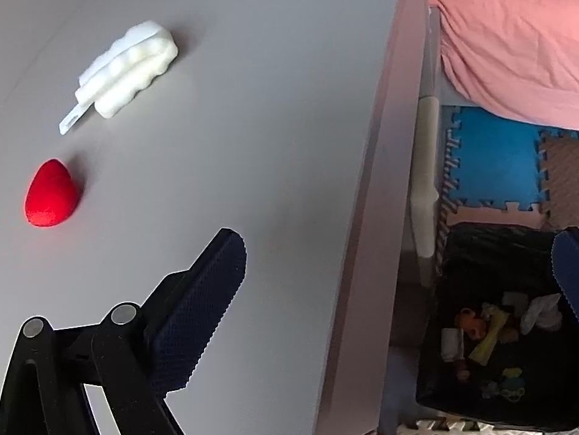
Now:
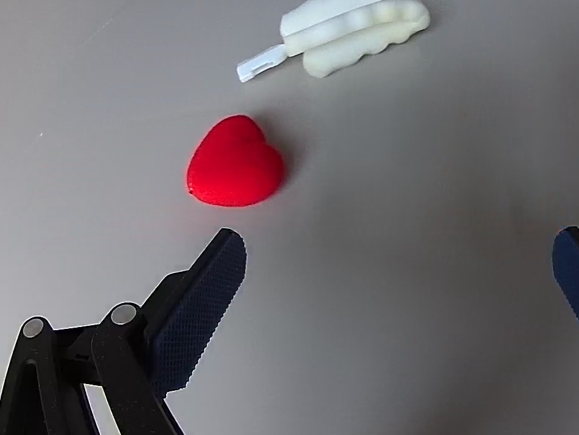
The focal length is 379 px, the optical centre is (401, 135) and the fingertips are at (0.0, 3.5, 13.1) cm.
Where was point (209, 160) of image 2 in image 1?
[32, 195]
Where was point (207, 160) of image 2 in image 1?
[31, 196]
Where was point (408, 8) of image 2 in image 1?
[152, 45]
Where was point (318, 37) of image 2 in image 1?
[95, 87]
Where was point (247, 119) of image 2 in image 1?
[56, 161]
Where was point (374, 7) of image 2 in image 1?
[127, 52]
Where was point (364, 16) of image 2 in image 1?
[121, 61]
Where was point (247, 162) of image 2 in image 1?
[50, 192]
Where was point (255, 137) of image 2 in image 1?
[57, 174]
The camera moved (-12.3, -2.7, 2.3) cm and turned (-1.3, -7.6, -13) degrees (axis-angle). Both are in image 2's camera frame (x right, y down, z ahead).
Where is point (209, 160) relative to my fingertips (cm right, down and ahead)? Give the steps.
Match in image 1: (32, 195)
Lens distortion: too large to triangulate
Estimated depth ≈ 15.5 cm
Right of the camera ≈ -8.7 cm
Down from the camera ≈ 1.1 cm
Offset = (right, down, depth) - fingertips = (-8.7, 1.1, 15.5) - (0.0, 3.5, 13.1) = (-8.7, -2.4, 2.4) cm
Would the fingertips close on that exact spot? no
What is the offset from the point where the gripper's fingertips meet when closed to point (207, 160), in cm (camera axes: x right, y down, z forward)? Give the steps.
Match in image 1: (31, 196)
Lens distortion: too large to triangulate
Estimated depth ≈ 15.5 cm
Right of the camera ≈ -8.8 cm
Down from the camera ≈ 1.1 cm
Offset = (right, down, depth) - fingertips = (-8.8, 1.1, 15.5) - (0.0, 3.5, 13.1) = (-8.8, -2.4, 2.4) cm
Would the fingertips close on that exact spot? no
